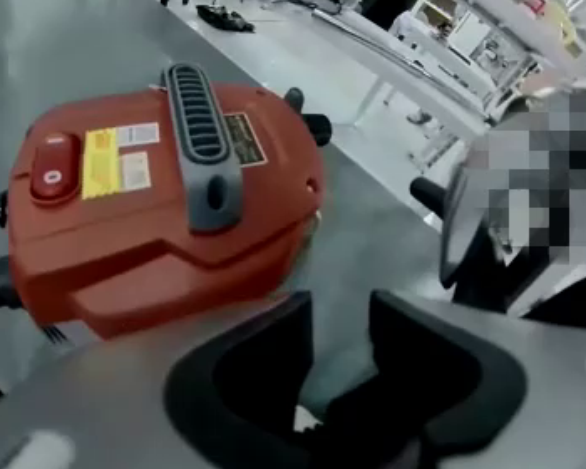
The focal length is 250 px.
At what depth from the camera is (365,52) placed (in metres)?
0.649

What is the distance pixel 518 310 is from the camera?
0.134m

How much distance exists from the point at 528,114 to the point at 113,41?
129.5cm

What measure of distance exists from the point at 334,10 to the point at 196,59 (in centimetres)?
59.8

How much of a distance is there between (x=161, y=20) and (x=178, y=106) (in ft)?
4.326

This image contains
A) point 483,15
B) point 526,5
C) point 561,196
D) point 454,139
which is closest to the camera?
point 561,196

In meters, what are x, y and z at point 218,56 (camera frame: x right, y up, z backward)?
(-0.358, 0.753, -0.920)

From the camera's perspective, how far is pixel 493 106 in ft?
2.657

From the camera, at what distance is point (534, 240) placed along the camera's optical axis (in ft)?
0.433

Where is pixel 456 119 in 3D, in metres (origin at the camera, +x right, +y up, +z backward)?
(0.505, 0.338, -0.621)

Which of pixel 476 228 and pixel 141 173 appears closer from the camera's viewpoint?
pixel 476 228

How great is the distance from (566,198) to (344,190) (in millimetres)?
740

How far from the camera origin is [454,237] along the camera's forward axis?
14.1cm

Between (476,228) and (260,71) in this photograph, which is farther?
(260,71)

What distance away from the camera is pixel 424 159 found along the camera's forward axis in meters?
1.335

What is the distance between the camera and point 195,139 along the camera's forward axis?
14.6 cm

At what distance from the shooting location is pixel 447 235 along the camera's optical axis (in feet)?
0.473
